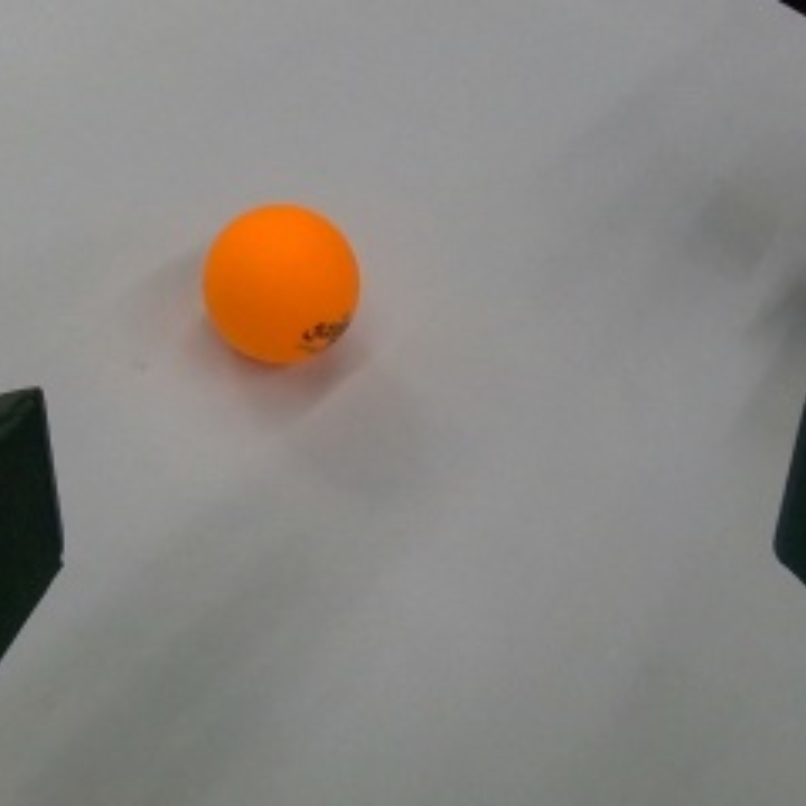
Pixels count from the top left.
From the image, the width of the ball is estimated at 39 mm.
